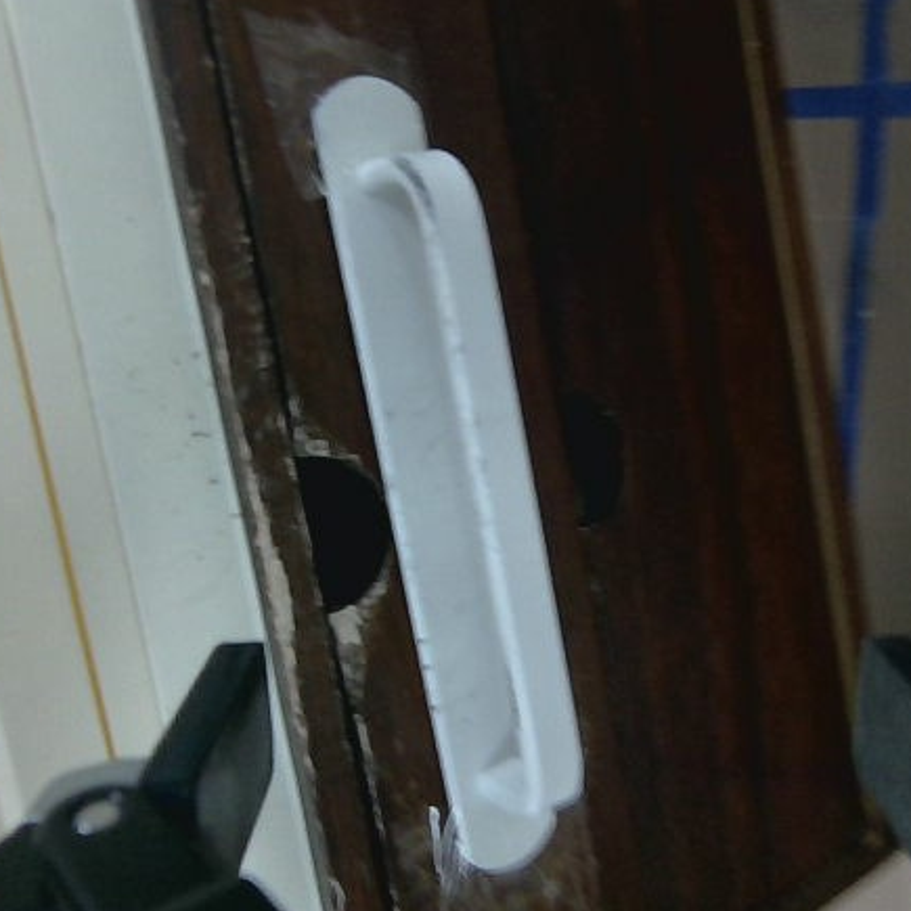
- How far away does the handle at x=455, y=562 sit from the point where this was shot in inches?
= 9.9
- What's the horizontal offset of the handle at x=455, y=562 from the tool tip in this view in inches?
= left by 0.9
